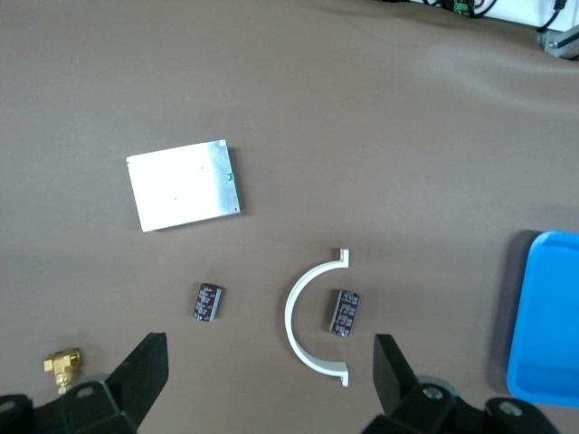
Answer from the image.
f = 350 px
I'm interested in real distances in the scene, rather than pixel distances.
Operator: From the spot at pixel (x=487, y=289), how far is the spot at pixel (x=466, y=43)? A rough figure will do. Reply in plain English.
Robot: The direct distance between the spot at pixel (x=487, y=289) and the spot at pixel (x=466, y=43) works out to 38 centimeters.
Operator: The spot at pixel (x=168, y=199) vs the spot at pixel (x=487, y=289): is the first one nearer the camera?
Robot: Yes.
Operator: What's the camera depth reading for the spot at pixel (x=129, y=397)? A rough figure will do. Reply in plain English.
Robot: Seen from the camera, the spot at pixel (x=129, y=397) lies at a depth of 12 centimeters.
Operator: How much distance lies between the spot at pixel (x=307, y=411) and the spot at pixel (x=168, y=199), point to point? A rough figure will do. Reply in plain English.
Robot: The actual distance between the spot at pixel (x=307, y=411) and the spot at pixel (x=168, y=199) is close to 37 centimeters.
Operator: Tell me the distance between the camera and the spot at pixel (x=466, y=43). A rough figure will do. Reply in plain English.
Robot: The distance between the lens and the spot at pixel (x=466, y=43) is 53 centimeters.
Operator: What's the z-distance of the spot at pixel (x=307, y=411) from the camera? A rough figure will do. Reply in plain English.
Robot: In this image, the depth of the spot at pixel (x=307, y=411) is roughly 53 centimeters.
Operator: How far is the spot at pixel (x=129, y=397) located from the spot at pixel (x=391, y=35)? A rough figure will do. Reply in plain English.
Robot: The distance of the spot at pixel (x=129, y=397) from the spot at pixel (x=391, y=35) is about 55 centimeters.
